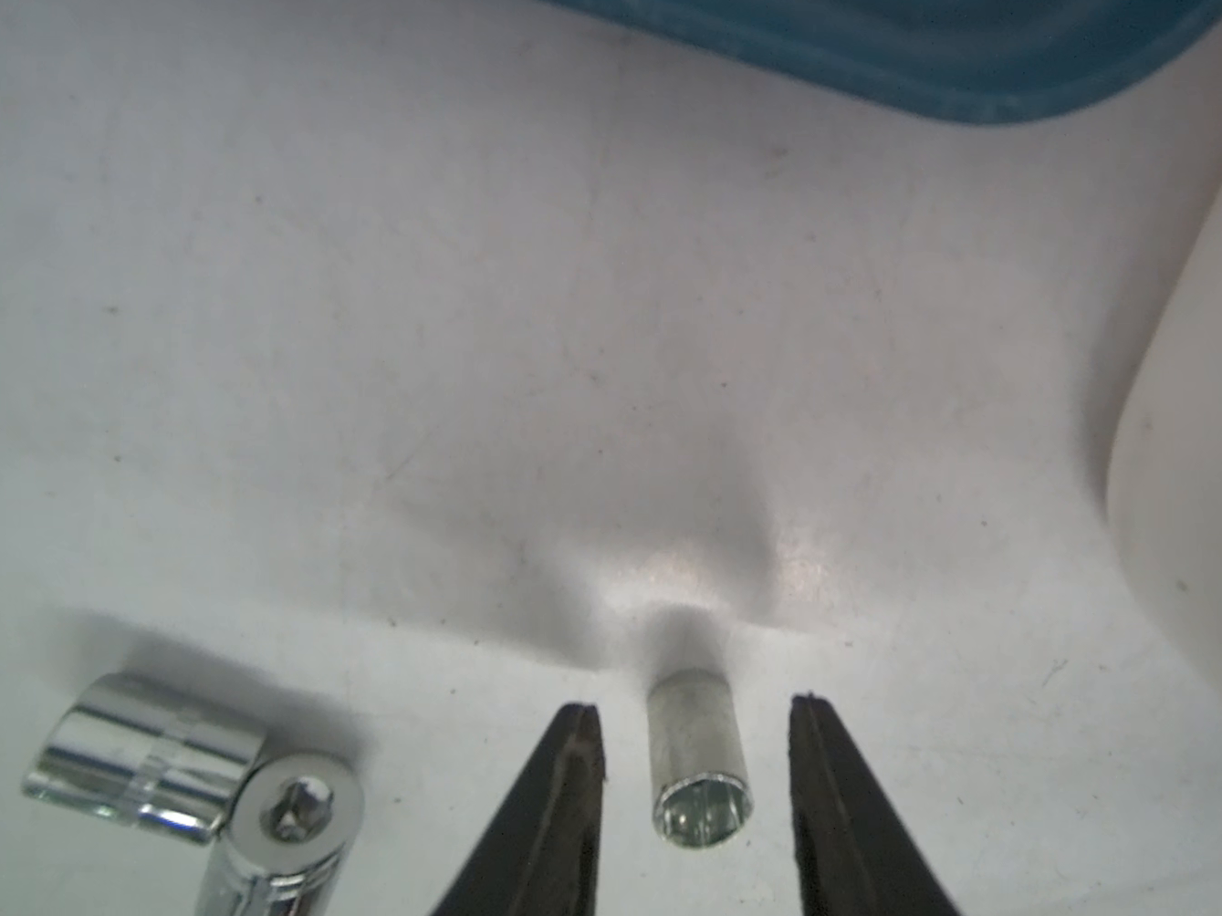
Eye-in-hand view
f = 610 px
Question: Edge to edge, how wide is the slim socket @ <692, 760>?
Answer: Around 1.5 cm, I'd say.

